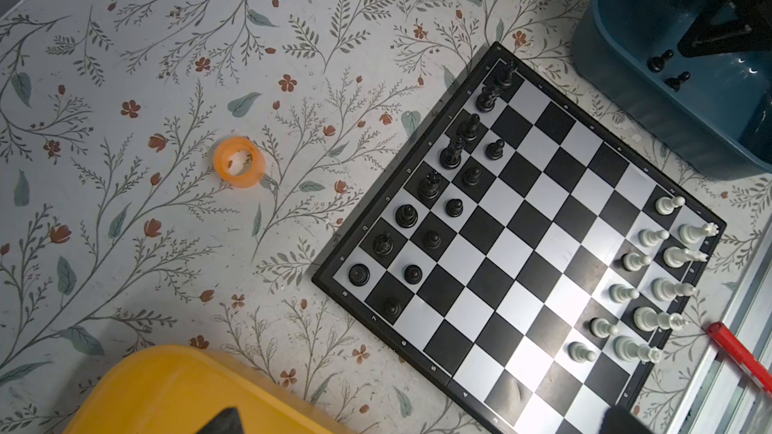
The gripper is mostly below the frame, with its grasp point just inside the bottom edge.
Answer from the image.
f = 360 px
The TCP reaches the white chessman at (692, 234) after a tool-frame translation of 25.6 cm right, 7.5 cm down and 23.2 cm forward.
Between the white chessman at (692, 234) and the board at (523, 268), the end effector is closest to the board.
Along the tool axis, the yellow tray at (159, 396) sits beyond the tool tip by 14.2 cm.
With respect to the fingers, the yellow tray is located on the left.
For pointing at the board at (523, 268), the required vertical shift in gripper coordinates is down.
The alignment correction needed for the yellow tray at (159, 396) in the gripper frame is 20.7 cm left and 16.1 cm down.
